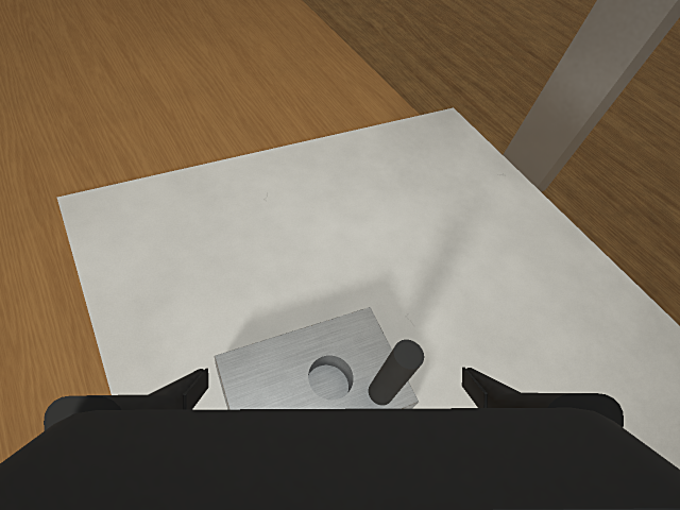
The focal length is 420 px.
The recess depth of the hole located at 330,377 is 15 mm.
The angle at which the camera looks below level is 52 deg.
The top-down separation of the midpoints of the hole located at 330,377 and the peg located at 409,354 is 30 mm.
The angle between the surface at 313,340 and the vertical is 90 deg.
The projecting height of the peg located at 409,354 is 55 mm.
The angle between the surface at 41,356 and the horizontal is 0 deg.
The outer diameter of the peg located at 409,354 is 15 mm.
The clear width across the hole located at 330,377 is 27 mm.
